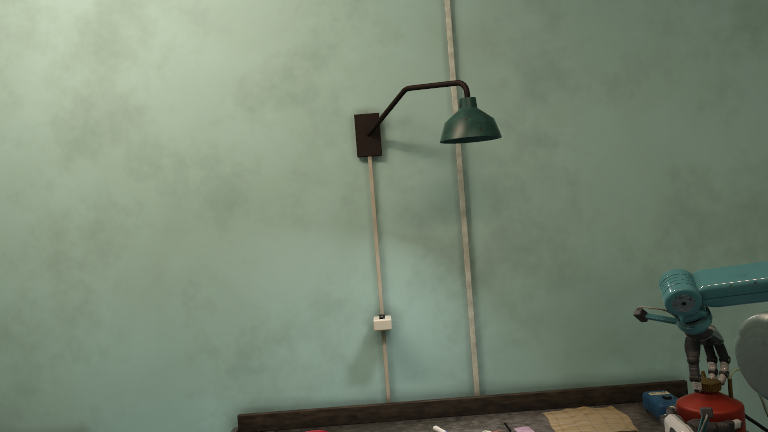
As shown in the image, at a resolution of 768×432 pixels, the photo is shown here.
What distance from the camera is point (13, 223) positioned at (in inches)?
73.99

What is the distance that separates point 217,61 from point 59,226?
0.645m

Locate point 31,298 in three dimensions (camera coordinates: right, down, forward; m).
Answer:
(-0.996, 0.233, 1.881)

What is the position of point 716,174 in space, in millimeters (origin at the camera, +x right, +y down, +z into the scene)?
(936, -117, 1875)

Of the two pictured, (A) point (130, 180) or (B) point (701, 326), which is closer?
(B) point (701, 326)

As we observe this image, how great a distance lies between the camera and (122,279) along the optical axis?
188.0cm

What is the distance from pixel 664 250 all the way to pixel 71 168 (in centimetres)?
168.8

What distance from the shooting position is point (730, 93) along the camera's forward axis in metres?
1.872

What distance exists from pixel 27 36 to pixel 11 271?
664 millimetres

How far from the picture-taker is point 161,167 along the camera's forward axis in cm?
187.7

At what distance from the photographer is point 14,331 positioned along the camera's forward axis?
188.2 cm

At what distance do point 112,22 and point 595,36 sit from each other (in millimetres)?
1359

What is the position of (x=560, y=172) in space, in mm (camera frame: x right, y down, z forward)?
(497, -123, 1875)

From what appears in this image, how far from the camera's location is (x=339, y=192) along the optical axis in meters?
1.877

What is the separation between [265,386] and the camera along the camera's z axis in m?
1.883

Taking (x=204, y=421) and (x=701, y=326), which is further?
(x=204, y=421)

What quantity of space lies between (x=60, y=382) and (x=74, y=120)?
74.2 centimetres

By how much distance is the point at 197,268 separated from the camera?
6.167 feet

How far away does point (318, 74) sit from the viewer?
1874mm

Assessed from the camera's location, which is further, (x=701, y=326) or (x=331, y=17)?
(x=331, y=17)

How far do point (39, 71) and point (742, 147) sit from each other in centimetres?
199.1
